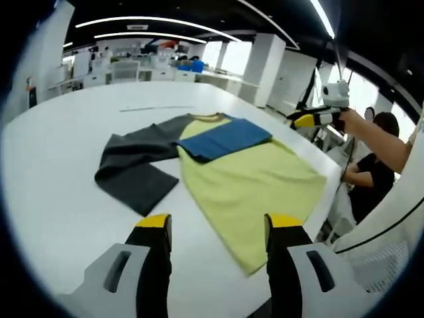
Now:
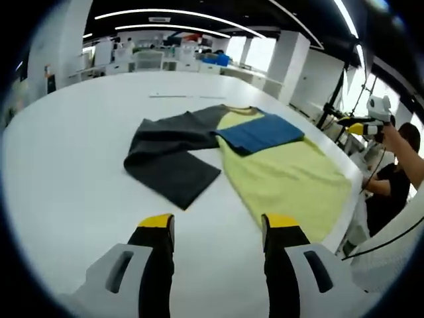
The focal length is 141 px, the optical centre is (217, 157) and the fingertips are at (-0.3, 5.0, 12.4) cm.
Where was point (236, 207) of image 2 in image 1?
[193, 213]
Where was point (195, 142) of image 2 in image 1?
[157, 154]
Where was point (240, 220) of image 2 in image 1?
[197, 226]
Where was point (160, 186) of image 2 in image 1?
[125, 197]
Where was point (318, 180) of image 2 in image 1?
[287, 180]
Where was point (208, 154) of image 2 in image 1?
[168, 164]
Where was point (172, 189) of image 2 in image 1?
[135, 200]
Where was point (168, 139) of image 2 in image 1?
[134, 152]
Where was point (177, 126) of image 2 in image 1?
[143, 140]
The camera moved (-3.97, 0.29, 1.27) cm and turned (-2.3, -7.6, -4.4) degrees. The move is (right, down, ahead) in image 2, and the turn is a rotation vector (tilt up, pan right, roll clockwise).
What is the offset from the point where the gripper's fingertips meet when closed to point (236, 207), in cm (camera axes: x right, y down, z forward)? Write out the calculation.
Same point in image 1: (193, 213)
Lens distortion: too large to triangulate
Depth by eye ≈ 17.9 cm
Right of the camera ≈ 2.5 cm
Down from the camera ≈ 6.7 cm
Offset = (right, down, depth) - fingertips = (2.5, 6.7, 17.9) - (-0.3, 5.0, 12.4) = (2.8, 1.7, 5.5) cm
Is that point where the fingertips would close? no
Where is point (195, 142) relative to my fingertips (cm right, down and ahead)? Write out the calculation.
Same point in image 1: (157, 154)
Lens distortion: too large to triangulate
Depth by eye ≈ 25.3 cm
Right of the camera ≈ -4.1 cm
Down from the camera ≈ -2.6 cm
Offset = (right, down, depth) - fingertips = (-4.1, -2.6, 25.3) - (-0.3, 5.0, 12.4) = (-3.8, -7.6, 12.9) cm
Is that point where the fingertips would close? no
